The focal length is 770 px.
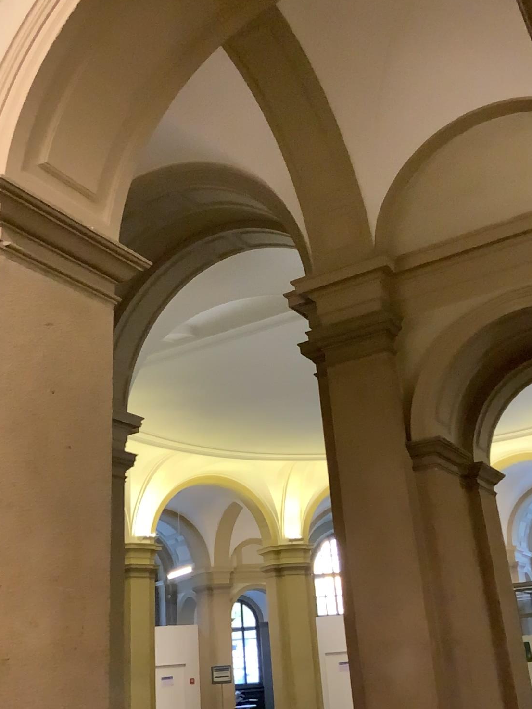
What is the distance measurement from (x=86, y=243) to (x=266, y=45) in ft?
3.41

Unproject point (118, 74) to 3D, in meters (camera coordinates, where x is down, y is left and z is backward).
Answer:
(-1.05, 0.55, -2.85)

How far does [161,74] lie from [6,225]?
94 cm

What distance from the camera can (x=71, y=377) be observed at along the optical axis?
2.60 metres

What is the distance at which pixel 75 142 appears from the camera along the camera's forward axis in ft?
9.17

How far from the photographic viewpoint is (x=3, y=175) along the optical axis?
100 inches

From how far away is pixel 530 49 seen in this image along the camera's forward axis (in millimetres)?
2130

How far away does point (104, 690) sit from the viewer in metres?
2.34

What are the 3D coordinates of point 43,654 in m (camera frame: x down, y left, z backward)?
(0.85, 0.63, -2.19)

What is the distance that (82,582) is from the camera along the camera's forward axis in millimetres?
2398

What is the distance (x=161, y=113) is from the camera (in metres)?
3.08

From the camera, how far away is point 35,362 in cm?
249

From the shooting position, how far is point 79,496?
248 cm

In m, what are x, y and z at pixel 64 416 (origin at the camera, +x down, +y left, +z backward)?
(0.20, 0.66, -2.53)
